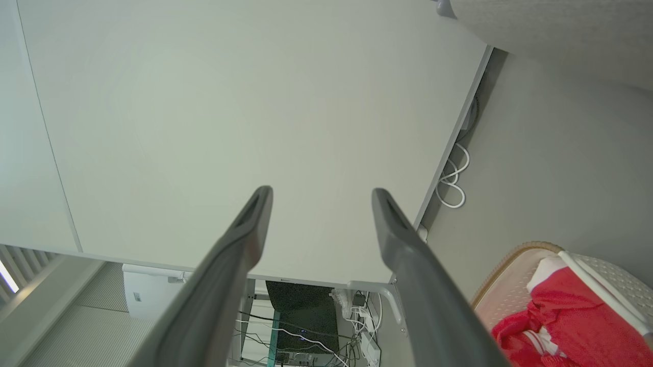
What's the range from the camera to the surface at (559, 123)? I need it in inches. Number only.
19.6

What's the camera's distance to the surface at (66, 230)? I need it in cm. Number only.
83.4

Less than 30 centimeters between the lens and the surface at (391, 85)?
no

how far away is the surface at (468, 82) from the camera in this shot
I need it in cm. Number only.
66.7

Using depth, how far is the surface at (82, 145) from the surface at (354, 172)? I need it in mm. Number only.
792

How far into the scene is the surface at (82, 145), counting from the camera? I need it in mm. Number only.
687

